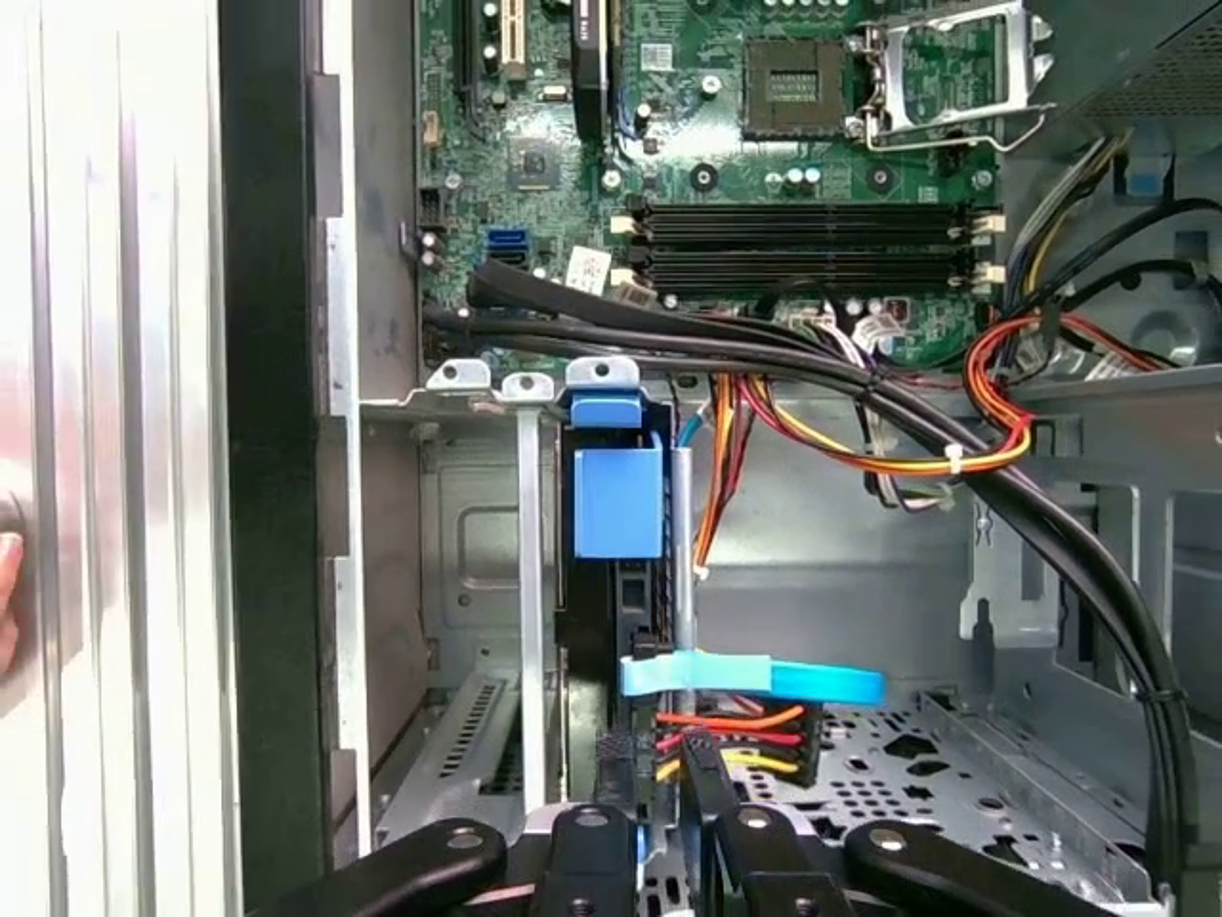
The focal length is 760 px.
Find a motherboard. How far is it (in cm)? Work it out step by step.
Position in the image: (659, 153)
Opposite edges: (419, 178), (996, 184)
Apparent size = √((996 − 419)² + (184 − 178)²) = 577 px
True size ≈ 24.3 cm
Depth = focal length × true size ÷ apparent size = 760 × 24.3 ÷ 577 = 32.0 cm
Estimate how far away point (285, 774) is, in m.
0.166
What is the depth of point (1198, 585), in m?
0.268
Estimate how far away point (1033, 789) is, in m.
0.240
